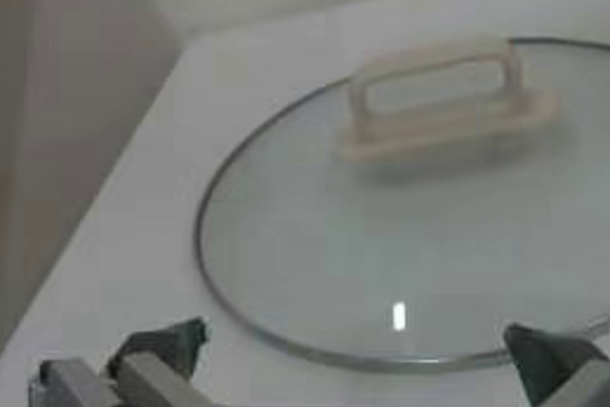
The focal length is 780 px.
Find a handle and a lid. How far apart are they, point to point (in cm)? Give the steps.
Handle: pixel (469, 118), depth ≈ 37.8 cm
Lid: pixel (531, 201), depth ≈ 36.6 cm
Gap across the image ≈ 4.8 cm
Depth gap = 37.8 - 36.6 = 1.2 cm
Straight-line distance = √(gap across the image² + depth gap²) = √(4.8² + 1.2²) = 4.9 cm
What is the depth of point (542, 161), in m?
0.390
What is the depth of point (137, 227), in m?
0.431
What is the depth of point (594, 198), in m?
0.357
